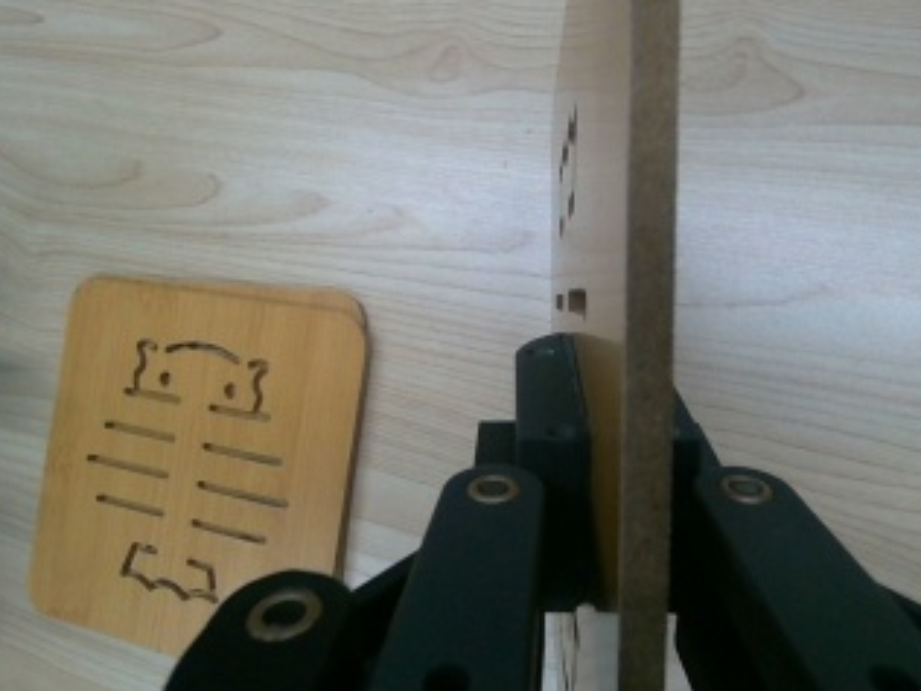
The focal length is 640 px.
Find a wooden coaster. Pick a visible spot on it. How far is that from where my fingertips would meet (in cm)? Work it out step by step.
Where the fingertips would meet: pixel (579, 386), depth ≈ 11.2 cm
Wooden coaster: pixel (211, 406), depth ≈ 24.4 cm
Ahead = object depth - fingertip depth = 24.4 - 11.2 = 13.2 cm
Right of the fingertips ≈ -13.2 cm
Down from the fingertips ≈ 1.6 cm
Total distance = √(ahead² + right² + down²) = √(13.2² + (-13.2)² + 1.6²) = 18.7 cm
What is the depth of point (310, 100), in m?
0.25
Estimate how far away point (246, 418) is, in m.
0.24
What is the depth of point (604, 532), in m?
0.07
